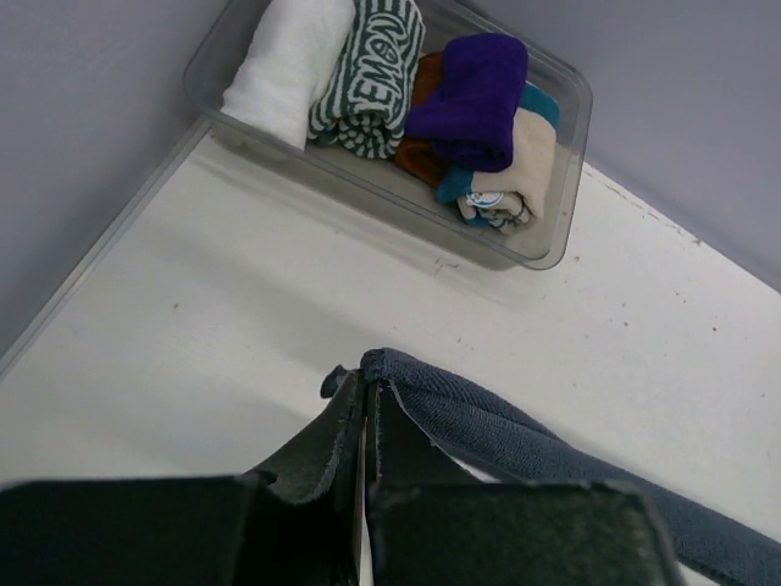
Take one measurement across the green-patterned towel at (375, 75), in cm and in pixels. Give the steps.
True size ≈ 8.7 cm
Edges: (337, 65), (412, 85)
Size in the image = √((412 - 337)² + (85 - 65)²) = 78 px
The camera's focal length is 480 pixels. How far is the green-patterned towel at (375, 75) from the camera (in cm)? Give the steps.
Depth = focal length × true size / size in the image = 480 × 8.7 / 78 = 53.5 cm
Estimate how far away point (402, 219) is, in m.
0.556
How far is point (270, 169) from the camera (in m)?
0.528
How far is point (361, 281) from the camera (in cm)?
52.7
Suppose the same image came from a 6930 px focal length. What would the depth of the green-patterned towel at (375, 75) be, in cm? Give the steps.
Depth = focal length × true size / size in the image = 6930 × 8.7 / 78 = 773.0 cm
